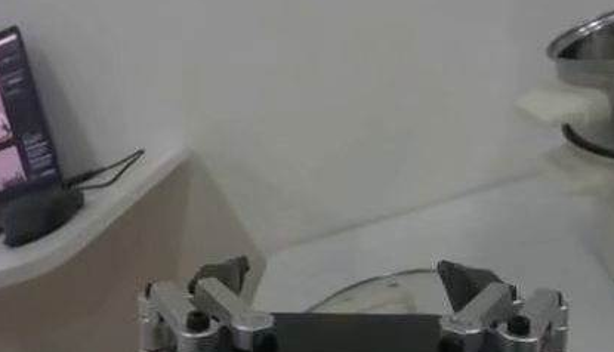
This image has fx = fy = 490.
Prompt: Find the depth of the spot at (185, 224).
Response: Seen from the camera, the spot at (185, 224) lies at a depth of 80.8 centimeters.

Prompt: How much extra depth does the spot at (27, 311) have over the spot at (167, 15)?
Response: The distance from the camera to the spot at (27, 311) minus the distance to the spot at (167, 15) comes out to 21.0 centimeters.

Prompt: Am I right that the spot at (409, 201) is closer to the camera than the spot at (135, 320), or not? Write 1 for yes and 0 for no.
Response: 1

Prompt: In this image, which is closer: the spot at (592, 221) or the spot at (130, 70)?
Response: Comparing how far the spot at (592, 221) and the spot at (130, 70) are from the camera, the nearer is the spot at (592, 221).

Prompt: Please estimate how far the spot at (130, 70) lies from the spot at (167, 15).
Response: The spot at (130, 70) and the spot at (167, 15) are 10.3 centimeters apart.

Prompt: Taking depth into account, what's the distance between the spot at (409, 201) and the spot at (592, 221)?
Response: Going straight from the spot at (409, 201) to the spot at (592, 221) covers 26.0 centimeters.

